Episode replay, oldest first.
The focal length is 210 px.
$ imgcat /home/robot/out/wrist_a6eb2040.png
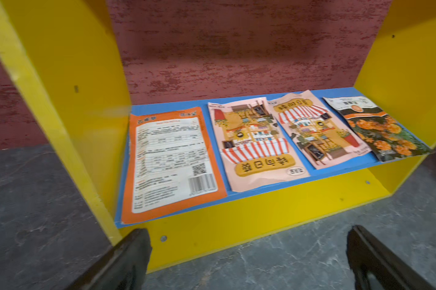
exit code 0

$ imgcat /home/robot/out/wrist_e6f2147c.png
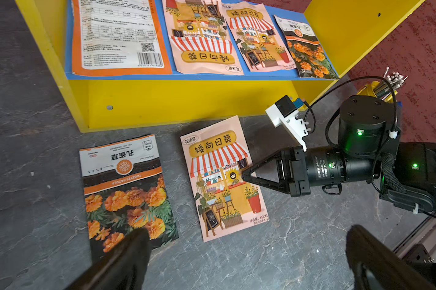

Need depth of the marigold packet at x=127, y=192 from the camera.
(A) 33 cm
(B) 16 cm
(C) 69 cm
A
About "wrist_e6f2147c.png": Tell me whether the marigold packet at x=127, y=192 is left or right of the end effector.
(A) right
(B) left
B
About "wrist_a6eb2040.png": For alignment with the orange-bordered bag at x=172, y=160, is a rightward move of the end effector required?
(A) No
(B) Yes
A
